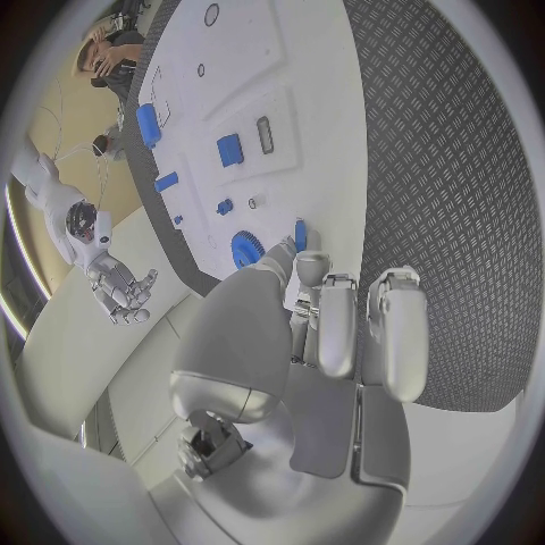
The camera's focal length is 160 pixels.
| farther from lens, the point at column 239, row 248 or the point at column 158, row 308 | The point at column 158, row 308. |
| which nearer the point at column 179, row 167 vs the point at column 376, row 254 | The point at column 376, row 254. |
| the point at column 187, row 156 camera depth | 18 cm. |
| depth gap the point at column 304, row 219 vs the point at column 287, row 119 | 5 cm. |
| the point at column 158, row 308 to the point at column 179, row 167 straight line | 151 cm. |
| distance from the point at column 287, row 119 to the point at column 187, row 156 | 16 cm. |
